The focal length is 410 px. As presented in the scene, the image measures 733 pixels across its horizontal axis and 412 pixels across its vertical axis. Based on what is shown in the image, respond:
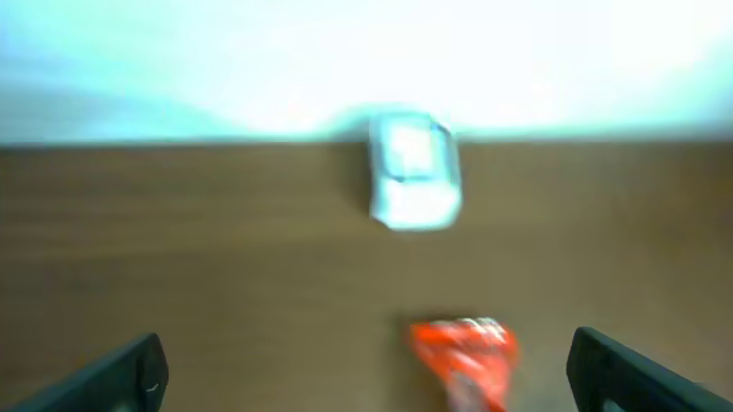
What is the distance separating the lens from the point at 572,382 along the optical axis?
0.305 feet

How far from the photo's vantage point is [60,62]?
1.310 feet

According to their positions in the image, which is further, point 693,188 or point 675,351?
point 693,188

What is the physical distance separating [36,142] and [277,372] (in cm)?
38.6

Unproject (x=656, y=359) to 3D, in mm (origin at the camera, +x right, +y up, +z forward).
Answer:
(361, -191, 503)

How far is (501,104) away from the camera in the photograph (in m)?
0.607

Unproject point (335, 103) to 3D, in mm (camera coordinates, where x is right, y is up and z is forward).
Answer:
(-40, 132, 533)

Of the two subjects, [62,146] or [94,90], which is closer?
[94,90]

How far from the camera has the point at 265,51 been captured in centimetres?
43.8

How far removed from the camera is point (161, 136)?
514mm

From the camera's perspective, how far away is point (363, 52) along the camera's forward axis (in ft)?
1.529

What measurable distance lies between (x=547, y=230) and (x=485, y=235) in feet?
0.309

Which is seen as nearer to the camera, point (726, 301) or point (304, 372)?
point (304, 372)

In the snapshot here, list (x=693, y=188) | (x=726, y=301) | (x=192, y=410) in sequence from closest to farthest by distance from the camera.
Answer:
(x=192, y=410)
(x=726, y=301)
(x=693, y=188)

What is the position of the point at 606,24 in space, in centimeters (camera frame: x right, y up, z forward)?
(29.8, 22.5, 50.3)

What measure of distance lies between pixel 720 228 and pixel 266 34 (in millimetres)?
708

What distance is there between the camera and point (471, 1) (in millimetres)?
433

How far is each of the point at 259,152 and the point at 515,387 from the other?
414 mm

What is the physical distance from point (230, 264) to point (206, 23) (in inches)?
9.77

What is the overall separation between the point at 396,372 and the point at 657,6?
0.532 m

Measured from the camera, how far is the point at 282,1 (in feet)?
1.278

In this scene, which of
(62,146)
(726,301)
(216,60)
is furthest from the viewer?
(726,301)

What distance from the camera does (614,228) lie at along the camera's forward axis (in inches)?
22.81
